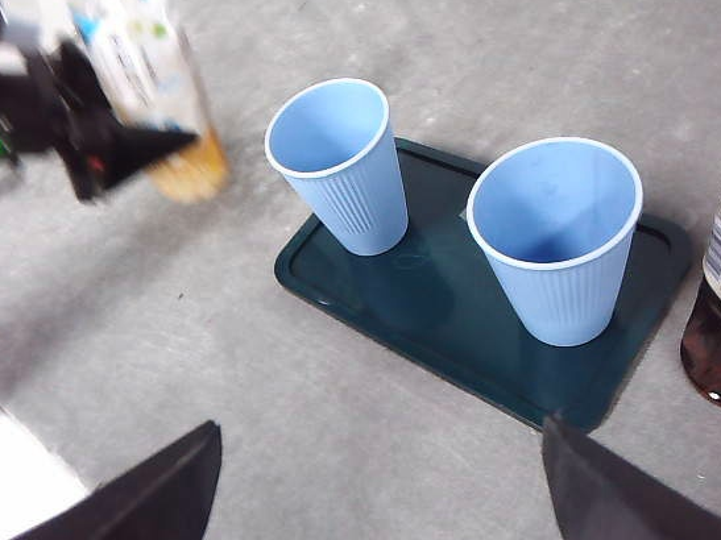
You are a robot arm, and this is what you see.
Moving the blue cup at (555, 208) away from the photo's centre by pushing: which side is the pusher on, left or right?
left
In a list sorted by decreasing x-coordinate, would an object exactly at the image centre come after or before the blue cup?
after
